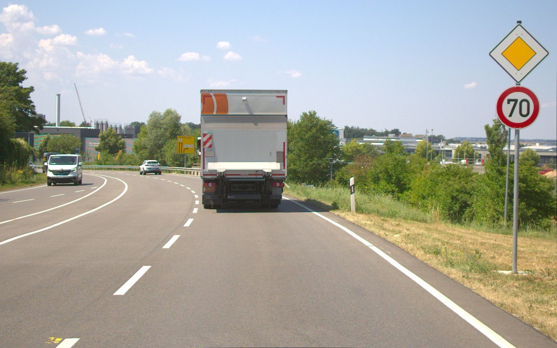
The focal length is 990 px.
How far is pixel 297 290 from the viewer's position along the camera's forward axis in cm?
1117

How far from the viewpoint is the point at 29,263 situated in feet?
46.5

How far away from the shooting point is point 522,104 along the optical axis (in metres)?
13.6

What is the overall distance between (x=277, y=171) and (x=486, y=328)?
1997cm

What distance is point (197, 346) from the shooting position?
796cm

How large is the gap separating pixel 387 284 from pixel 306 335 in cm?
352

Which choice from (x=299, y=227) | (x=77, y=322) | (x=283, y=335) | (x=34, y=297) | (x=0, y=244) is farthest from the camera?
(x=299, y=227)

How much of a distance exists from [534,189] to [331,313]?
126 feet

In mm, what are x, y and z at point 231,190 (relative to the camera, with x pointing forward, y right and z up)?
(29039, -1317, -581)

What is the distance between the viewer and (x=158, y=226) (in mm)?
22009

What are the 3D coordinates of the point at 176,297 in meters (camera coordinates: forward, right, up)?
(10.79, -1.08, -1.37)

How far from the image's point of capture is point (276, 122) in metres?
28.5

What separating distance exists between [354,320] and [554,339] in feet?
6.01

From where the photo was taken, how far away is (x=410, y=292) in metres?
11.1

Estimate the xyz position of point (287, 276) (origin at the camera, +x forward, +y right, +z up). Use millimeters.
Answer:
(12603, 140, -1336)

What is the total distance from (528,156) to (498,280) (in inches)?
1437

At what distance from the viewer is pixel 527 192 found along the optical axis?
46219 millimetres

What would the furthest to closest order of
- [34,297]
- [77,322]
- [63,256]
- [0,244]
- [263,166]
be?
[263,166]
[0,244]
[63,256]
[34,297]
[77,322]

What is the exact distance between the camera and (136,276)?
12877 mm

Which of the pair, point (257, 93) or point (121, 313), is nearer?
point (121, 313)

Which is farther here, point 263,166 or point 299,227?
point 263,166

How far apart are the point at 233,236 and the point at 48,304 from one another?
29.7 ft

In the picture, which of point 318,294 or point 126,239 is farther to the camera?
point 126,239
